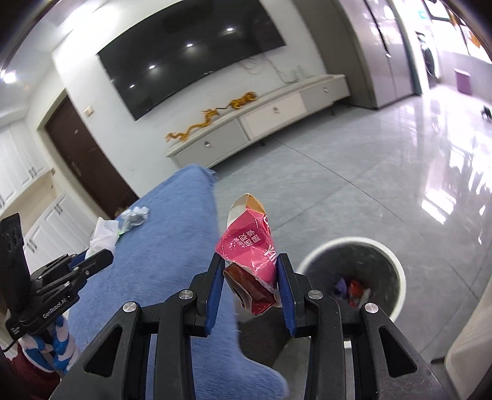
Input: How far back from the lens is the red snack wrapper seen at (246, 243) in centimeters? Say it as you would aloud.
Output: Eleven centimetres
Input: How wide do my fingers need to spread to hold the red snack wrapper seen at (246, 243) in centimeters? Say it as you would aloud.
Output: Three centimetres
